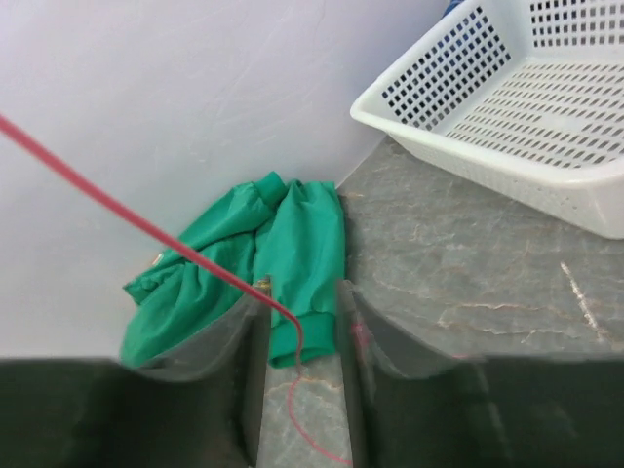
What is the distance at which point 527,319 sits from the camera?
27.4 centimetres

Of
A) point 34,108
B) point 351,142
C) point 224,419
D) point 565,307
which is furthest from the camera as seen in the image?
point 351,142

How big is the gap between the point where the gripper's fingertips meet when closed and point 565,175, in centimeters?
16.0

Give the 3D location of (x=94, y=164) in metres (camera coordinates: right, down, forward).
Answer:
(-0.296, -0.097, 0.517)

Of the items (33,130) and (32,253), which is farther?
(32,253)

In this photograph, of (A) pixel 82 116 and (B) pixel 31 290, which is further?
(B) pixel 31 290

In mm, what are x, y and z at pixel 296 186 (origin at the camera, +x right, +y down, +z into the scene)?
(-19, -69, 543)

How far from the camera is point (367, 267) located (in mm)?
422

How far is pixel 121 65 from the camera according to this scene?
0.496 metres

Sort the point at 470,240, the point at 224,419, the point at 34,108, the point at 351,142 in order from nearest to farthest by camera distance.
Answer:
the point at 224,419 → the point at 470,240 → the point at 34,108 → the point at 351,142

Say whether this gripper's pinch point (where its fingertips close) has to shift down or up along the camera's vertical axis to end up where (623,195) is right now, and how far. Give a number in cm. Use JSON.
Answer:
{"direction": "up", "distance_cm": 4.2}

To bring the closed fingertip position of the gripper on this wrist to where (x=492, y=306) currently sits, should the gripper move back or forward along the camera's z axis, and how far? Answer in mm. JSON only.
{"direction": "forward", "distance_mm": 149}

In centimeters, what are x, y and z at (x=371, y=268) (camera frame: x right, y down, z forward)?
(6.7, 3.7, 41.6)

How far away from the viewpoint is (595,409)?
31mm

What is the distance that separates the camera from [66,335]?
1.877ft

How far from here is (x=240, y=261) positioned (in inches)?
19.89

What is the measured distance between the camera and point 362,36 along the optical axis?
0.613 m

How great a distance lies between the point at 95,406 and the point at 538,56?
1.889ft

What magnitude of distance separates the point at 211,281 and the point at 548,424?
0.471 metres

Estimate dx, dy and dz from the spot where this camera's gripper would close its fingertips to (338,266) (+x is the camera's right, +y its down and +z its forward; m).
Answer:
(0.033, 0.014, 0.266)

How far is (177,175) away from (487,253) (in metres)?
0.434

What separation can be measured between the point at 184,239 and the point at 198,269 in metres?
0.098

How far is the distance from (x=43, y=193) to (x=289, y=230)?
33.8 centimetres

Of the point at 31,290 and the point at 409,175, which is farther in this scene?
the point at 31,290

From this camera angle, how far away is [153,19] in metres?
0.494

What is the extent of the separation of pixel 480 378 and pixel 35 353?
2.284ft

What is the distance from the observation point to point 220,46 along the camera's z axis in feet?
1.757
